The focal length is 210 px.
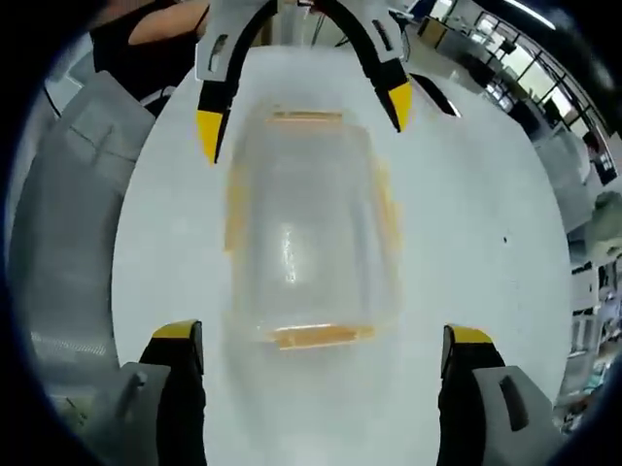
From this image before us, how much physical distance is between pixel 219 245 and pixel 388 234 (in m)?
0.176

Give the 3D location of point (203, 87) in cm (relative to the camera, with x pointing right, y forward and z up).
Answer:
(-7.7, 9.5, 10.0)

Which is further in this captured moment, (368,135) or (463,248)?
(368,135)

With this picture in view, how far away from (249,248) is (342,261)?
0.301ft

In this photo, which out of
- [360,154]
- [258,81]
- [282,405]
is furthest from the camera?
[258,81]

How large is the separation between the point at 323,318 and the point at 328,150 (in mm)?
189

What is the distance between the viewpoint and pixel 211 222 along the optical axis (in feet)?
0.633

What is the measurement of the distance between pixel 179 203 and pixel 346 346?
23.5 cm

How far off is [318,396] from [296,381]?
2.8cm

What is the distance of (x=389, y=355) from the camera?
176 mm

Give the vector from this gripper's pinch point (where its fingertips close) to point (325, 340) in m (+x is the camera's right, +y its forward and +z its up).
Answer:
(-0.006, 0.037, -0.036)

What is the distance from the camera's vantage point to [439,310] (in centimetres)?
19.5

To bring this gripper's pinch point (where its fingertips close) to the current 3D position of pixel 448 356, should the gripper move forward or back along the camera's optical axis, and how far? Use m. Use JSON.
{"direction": "back", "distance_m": 0.058}

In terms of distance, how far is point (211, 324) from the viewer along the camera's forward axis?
0.165 metres

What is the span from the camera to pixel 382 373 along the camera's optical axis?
0.170 meters

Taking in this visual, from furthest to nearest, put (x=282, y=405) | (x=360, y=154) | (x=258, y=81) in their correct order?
1. (x=258, y=81)
2. (x=360, y=154)
3. (x=282, y=405)

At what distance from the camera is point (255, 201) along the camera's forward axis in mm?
205

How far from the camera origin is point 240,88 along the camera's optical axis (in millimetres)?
259

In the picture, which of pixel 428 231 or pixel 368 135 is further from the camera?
pixel 368 135

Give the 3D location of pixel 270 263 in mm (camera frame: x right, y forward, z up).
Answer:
(-45, 190, -26)

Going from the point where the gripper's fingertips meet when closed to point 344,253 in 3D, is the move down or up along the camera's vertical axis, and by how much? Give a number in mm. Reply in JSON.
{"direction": "up", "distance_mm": 38}

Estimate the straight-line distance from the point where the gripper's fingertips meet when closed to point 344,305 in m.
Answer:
0.061

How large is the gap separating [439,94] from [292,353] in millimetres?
554

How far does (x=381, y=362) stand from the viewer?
0.568ft

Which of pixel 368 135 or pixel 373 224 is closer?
pixel 373 224

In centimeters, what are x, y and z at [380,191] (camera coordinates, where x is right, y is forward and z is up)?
(7.2, 22.7, 5.2)

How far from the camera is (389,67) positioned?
4.09 inches
